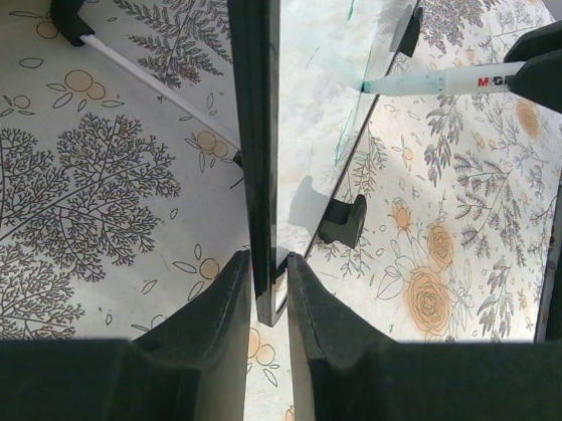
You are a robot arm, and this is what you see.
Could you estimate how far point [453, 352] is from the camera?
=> 1.3 in
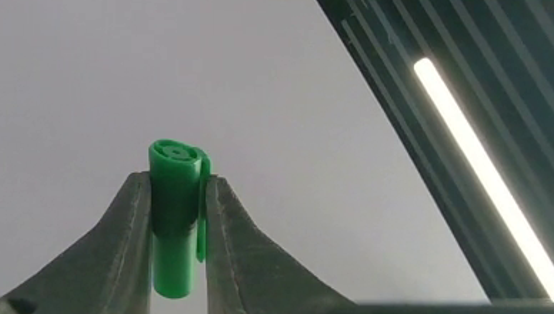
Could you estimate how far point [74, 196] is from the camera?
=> 33.2 in
